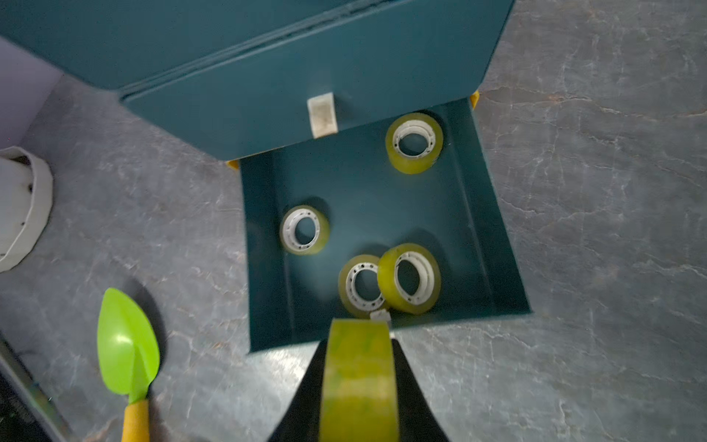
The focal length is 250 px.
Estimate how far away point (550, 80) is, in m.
0.225
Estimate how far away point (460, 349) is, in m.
0.199
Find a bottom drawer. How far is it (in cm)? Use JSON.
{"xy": [384, 207], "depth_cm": 23.2}
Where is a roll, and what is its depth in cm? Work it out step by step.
Pixel: (416, 302)
Edge pixels: (377, 278), (440, 278)
Size in pixels = 440 - 377 = 63 px
Actual size ~ 5.0 cm
Depth = focal length * actual size / size in pixels = 250 * 5.0 / 63 = 19.8 cm
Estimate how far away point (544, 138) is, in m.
0.216
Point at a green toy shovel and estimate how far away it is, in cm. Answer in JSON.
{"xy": [129, 350], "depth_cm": 25.6}
